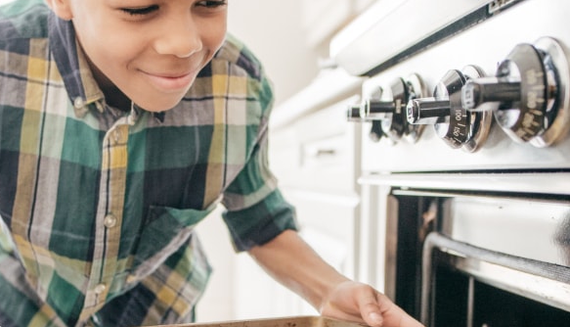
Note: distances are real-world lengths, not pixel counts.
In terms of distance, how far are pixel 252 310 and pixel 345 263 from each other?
1101 mm

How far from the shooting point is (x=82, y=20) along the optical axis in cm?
77

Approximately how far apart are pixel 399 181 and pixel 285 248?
225mm

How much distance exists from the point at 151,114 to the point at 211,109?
0.09 metres

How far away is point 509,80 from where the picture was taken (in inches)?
21.1

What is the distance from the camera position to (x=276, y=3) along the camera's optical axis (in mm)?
2954

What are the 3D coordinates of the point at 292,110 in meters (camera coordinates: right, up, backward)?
(0.02, 0.12, -1.69)

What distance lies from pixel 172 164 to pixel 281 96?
2.05 m

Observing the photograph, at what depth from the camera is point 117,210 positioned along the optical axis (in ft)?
3.04

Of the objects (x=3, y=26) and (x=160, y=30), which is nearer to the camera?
(x=160, y=30)

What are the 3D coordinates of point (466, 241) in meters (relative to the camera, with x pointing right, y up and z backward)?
(0.18, -0.08, -0.73)

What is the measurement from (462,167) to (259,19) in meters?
2.36

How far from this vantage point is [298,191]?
1739 millimetres

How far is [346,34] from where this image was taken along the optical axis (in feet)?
3.21

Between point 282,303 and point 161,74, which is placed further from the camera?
point 282,303

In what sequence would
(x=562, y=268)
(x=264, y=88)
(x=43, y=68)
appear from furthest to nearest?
1. (x=264, y=88)
2. (x=43, y=68)
3. (x=562, y=268)

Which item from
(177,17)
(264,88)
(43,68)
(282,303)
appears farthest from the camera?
(282,303)

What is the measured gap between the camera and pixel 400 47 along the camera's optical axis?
836 mm

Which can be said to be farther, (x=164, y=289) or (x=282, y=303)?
(x=282, y=303)

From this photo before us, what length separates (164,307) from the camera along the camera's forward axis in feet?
3.51

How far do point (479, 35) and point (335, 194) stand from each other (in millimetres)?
707

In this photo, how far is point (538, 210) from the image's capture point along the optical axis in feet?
1.90

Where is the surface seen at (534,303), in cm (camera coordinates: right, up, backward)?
(27, -15, -79)
